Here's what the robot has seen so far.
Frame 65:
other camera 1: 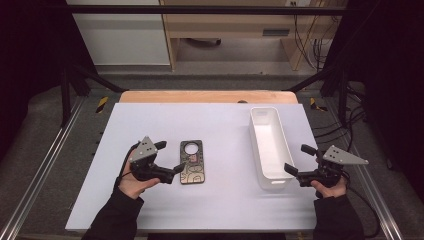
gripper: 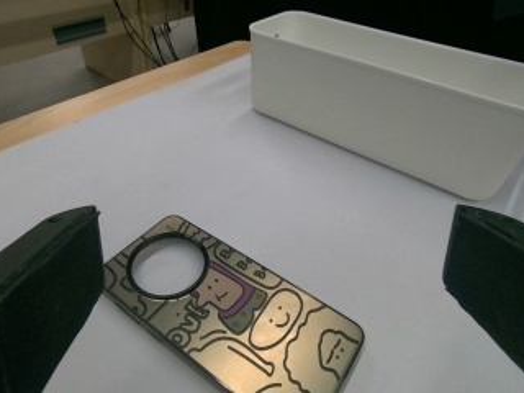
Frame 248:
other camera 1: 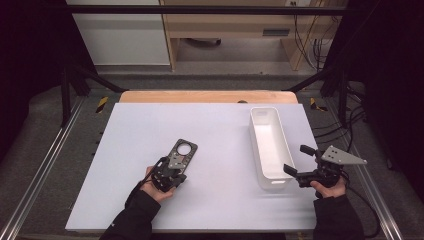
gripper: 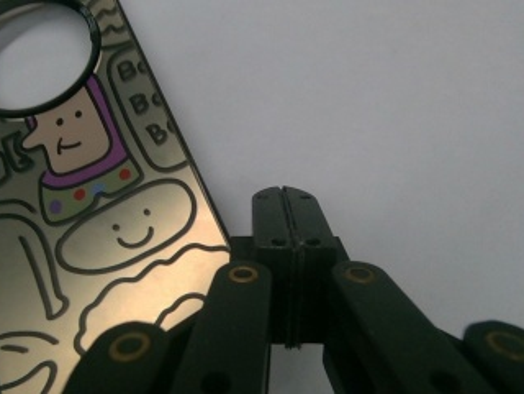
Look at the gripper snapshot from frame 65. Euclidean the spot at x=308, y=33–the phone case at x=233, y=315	343mm
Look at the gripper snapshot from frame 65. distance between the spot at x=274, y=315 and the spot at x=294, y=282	38mm
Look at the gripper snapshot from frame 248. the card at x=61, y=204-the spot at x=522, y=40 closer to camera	The card at x=61, y=204
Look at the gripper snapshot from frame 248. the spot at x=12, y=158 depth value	117mm
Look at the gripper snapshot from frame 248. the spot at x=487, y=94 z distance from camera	138mm
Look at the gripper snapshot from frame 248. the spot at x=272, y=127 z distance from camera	133mm
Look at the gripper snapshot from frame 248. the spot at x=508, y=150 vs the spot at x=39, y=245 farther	The spot at x=508, y=150
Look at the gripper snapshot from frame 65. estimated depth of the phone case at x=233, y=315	214mm
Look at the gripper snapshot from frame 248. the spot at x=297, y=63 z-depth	142mm
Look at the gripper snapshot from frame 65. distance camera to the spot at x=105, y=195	300mm
